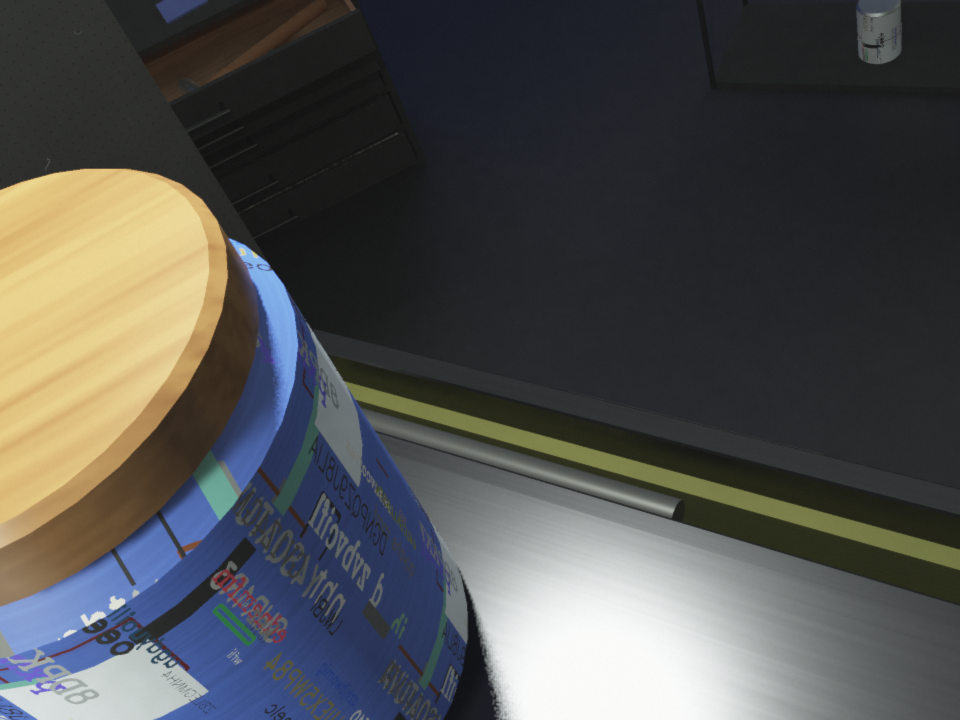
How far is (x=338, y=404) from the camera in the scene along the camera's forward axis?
19.4cm

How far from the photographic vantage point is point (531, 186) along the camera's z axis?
6.938 ft

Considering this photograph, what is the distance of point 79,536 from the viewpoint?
0.497 ft

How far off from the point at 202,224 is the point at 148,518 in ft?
0.154

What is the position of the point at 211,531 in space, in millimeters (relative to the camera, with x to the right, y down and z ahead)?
(-39, 25, 162)

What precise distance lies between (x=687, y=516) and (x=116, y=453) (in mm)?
354

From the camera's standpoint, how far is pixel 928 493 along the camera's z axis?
40.1 cm

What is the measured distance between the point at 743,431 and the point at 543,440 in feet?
3.956

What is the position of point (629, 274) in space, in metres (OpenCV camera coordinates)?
(0.254, -0.145, 1.902)

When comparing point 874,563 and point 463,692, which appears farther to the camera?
point 874,563

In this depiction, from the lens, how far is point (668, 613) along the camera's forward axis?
24.0 cm

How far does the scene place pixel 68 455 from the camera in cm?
15.1

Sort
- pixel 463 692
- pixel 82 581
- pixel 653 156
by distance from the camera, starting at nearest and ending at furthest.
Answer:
pixel 82 581
pixel 463 692
pixel 653 156

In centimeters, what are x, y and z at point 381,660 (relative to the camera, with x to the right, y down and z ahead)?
(-1.8, 5.6, 20.8)

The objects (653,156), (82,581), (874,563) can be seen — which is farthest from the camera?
(653,156)

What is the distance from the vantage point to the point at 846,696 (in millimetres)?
219

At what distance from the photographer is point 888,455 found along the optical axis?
5.086 feet

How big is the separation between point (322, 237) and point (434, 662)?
6.623 ft

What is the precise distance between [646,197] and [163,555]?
190.5 centimetres

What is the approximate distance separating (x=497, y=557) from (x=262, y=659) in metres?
0.089

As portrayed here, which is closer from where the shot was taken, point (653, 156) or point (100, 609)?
point (100, 609)

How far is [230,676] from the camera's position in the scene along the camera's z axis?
180mm

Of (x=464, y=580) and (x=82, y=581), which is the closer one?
(x=82, y=581)
